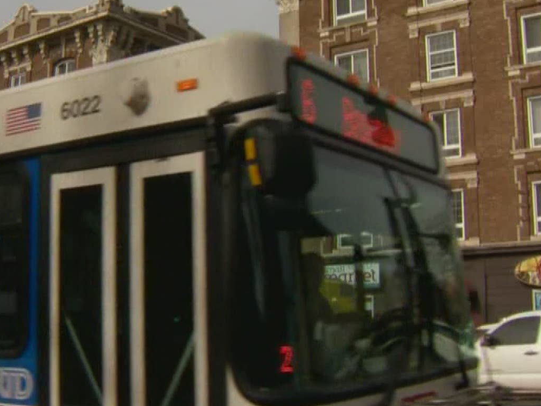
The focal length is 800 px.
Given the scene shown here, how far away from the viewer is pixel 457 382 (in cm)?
479

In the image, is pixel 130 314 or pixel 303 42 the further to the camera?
pixel 303 42

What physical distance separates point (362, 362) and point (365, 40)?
27.2 m

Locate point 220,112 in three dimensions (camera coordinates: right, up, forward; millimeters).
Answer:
(-242, 433, 3842)

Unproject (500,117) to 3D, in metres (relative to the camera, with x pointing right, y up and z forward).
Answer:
(7.83, 2.91, 27.50)

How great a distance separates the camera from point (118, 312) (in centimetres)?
406

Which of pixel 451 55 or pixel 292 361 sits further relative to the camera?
pixel 451 55

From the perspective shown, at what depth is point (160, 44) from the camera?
132 ft

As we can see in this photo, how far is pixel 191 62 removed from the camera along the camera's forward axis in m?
4.09

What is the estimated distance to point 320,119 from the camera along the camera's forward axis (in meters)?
4.11

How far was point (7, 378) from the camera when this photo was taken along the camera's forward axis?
4522 millimetres

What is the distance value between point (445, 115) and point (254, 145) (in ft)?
85.1

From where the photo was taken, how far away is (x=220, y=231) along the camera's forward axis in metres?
3.76

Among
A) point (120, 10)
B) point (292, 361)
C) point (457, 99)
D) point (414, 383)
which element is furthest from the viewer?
point (120, 10)

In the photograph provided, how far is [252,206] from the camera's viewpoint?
371 cm

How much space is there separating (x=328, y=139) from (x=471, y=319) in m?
1.96

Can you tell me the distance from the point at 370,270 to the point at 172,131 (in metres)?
1.26

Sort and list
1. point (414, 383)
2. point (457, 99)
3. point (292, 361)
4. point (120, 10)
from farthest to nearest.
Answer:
point (120, 10) > point (457, 99) > point (414, 383) > point (292, 361)

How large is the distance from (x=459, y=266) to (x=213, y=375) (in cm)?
213

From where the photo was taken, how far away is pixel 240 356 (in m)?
3.62

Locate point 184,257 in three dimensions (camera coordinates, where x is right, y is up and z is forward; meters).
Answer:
(-0.42, -0.26, 3.88)

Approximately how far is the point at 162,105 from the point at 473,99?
25162 millimetres

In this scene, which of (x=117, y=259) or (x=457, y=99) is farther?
(x=457, y=99)
